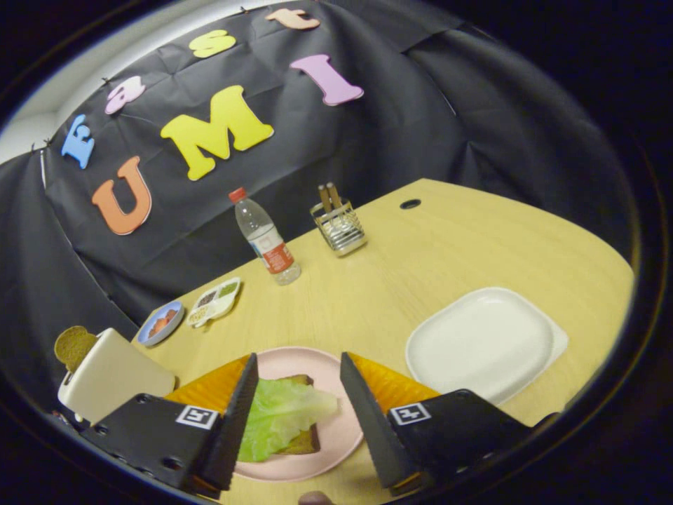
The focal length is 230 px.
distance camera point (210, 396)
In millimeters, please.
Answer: Somewhere near 72mm.
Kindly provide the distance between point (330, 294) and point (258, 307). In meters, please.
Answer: Roughly 0.160m in a straight line.
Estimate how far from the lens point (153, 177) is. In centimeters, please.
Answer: Looks like 60.1cm.
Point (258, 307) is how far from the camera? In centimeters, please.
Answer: It's roughly 42.0cm from the lens.
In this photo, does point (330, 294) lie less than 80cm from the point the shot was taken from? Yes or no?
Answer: yes
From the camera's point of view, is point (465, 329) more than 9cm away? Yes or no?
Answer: yes
